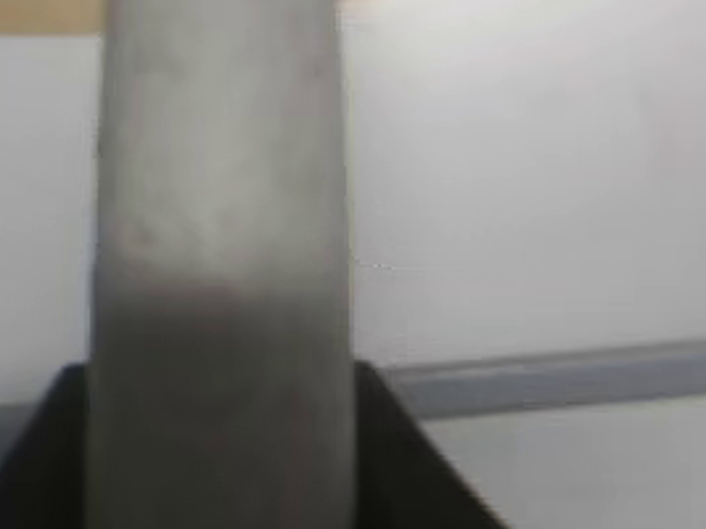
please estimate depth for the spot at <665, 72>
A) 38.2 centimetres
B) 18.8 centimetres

B)

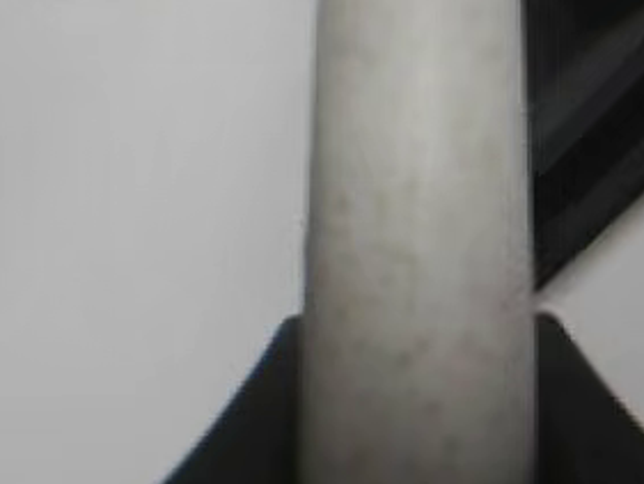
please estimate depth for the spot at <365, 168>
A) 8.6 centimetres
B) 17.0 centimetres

A)

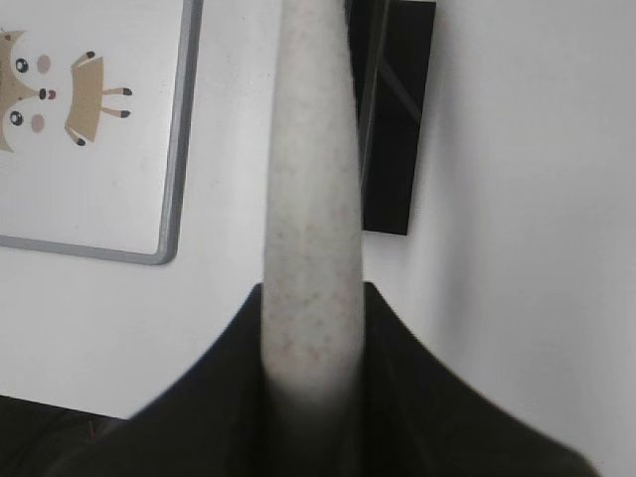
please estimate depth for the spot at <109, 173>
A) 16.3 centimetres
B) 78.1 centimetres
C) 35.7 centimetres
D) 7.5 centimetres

C)

